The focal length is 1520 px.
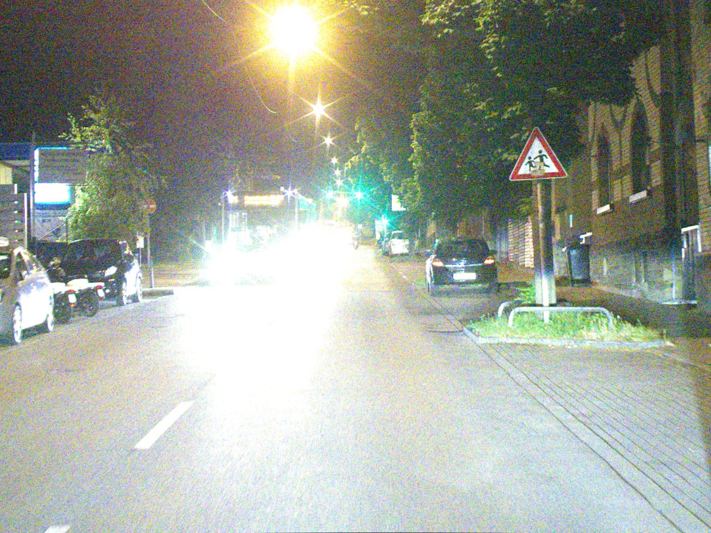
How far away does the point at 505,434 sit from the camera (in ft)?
38.5

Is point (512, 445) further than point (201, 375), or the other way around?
point (201, 375)

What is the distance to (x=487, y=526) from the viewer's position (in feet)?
26.8

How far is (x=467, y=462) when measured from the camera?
1048 cm

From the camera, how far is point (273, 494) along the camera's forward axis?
912 centimetres

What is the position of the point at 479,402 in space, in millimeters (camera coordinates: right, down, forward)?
(1148, 1248, 14044)

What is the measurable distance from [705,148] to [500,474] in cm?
1997

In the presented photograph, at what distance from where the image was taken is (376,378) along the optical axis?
16410 millimetres

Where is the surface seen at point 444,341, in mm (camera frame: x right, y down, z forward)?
(1270, 1061, 21674)

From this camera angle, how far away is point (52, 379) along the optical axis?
17438 millimetres

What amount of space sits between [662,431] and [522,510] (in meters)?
3.53

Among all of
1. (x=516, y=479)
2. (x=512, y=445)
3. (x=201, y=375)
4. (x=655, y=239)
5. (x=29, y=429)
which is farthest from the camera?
(x=655, y=239)

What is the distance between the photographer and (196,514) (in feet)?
28.1

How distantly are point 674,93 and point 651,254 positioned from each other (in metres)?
4.05

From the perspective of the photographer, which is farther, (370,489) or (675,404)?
(675,404)

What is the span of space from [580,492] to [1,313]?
14571 millimetres

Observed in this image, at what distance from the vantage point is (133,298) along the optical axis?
113 feet

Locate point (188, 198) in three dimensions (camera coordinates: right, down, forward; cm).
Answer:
(-738, -297, 6727)

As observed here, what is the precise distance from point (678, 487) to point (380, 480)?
1.85 metres

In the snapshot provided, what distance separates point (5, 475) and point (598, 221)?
31.8m

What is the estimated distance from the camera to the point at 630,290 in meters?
33.7

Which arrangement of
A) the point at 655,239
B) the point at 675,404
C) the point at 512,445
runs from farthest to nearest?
the point at 655,239
the point at 675,404
the point at 512,445

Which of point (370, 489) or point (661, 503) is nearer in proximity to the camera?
point (661, 503)
